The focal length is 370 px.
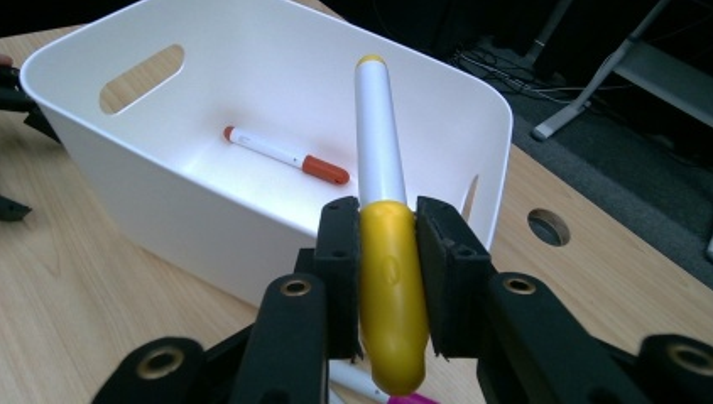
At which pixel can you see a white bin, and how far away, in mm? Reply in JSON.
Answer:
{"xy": [166, 202], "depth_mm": 192}

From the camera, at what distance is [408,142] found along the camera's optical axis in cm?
32.9

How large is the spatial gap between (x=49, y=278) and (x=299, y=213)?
7.62 inches

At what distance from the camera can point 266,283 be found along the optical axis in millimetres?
222

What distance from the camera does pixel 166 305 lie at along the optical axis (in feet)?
0.891

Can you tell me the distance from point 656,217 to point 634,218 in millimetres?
118

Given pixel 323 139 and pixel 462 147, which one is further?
pixel 323 139

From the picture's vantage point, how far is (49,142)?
1.108 feet

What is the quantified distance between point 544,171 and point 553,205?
2.19 inches

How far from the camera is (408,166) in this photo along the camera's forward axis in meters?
0.347

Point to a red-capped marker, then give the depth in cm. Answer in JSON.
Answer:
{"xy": [286, 156], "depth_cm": 36.4}

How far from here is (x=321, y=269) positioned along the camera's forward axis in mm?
72

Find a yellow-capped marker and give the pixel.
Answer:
(382, 168)

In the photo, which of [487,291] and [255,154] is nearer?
[487,291]

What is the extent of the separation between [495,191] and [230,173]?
0.247 meters

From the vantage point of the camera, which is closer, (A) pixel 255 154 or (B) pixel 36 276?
(B) pixel 36 276

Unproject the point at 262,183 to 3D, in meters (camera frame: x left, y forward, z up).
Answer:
(0.090, 0.352, 0.018)

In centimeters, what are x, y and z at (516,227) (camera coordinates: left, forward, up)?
(-17.1, 39.3, -2.7)

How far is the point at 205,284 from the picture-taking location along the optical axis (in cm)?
28.7

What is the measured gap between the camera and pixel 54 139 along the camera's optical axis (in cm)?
32.4
